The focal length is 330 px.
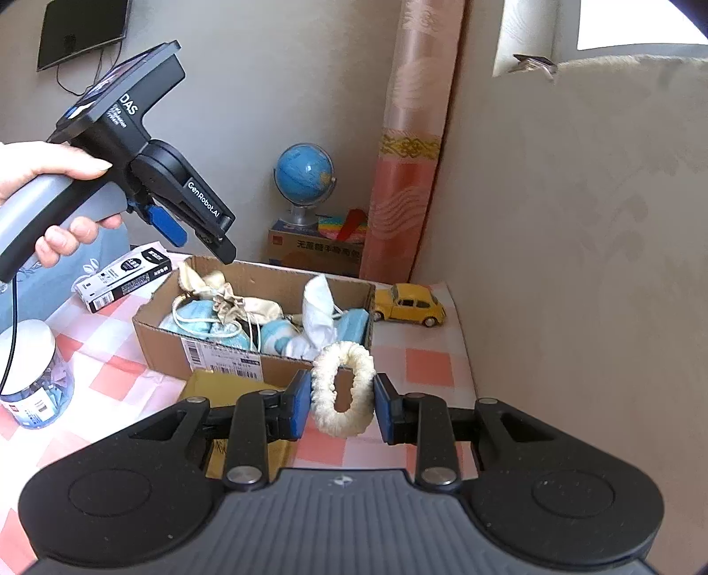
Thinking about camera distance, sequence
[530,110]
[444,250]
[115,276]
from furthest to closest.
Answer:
[444,250] → [115,276] → [530,110]

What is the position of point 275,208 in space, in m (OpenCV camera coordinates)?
(-0.275, -0.381, 1.270)

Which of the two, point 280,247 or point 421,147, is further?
point 280,247

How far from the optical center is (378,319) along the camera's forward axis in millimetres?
431

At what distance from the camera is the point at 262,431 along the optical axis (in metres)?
0.073

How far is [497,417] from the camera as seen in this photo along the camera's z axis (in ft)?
0.252

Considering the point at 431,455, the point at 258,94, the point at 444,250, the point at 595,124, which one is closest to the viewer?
the point at 431,455

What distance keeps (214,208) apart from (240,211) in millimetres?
1170

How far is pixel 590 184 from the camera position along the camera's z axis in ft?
0.615

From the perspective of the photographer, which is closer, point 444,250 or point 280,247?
point 444,250

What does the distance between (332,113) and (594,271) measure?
111.4cm

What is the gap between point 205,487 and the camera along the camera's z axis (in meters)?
0.050

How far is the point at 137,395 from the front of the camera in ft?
0.905

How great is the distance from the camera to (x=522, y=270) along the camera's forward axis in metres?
0.295

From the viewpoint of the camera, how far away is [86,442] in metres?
0.217

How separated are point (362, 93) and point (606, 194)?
1076 millimetres

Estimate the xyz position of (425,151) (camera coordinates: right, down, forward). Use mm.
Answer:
(201, -372, 731)

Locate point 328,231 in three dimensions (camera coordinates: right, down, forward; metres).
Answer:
(-0.050, -0.241, 1.091)

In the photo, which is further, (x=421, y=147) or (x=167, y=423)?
(x=421, y=147)

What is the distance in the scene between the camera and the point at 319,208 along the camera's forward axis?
1.248 metres

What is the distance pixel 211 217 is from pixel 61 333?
316 mm

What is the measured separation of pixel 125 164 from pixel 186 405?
6.58 inches

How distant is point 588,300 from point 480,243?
0.259 m
